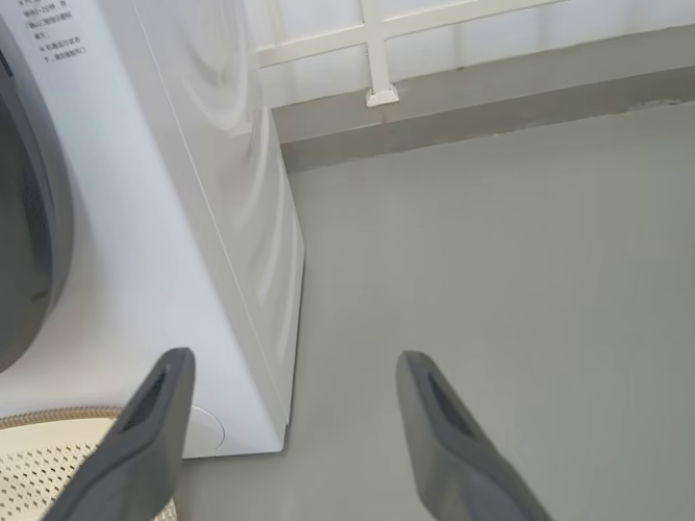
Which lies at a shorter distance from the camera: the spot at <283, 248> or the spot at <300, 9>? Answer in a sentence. The spot at <283, 248> is closer to the camera.
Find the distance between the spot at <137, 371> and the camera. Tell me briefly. 45.0 centimeters, roughly.
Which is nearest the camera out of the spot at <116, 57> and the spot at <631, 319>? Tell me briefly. The spot at <116, 57>, it seems.
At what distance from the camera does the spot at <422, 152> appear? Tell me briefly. Looks like 105.8 centimeters.
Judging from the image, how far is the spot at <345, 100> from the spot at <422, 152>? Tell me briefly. Roughly 21.9 centimeters in a straight line.
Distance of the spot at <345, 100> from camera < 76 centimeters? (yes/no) no
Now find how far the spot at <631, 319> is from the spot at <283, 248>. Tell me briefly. About 41.0 centimeters apart.
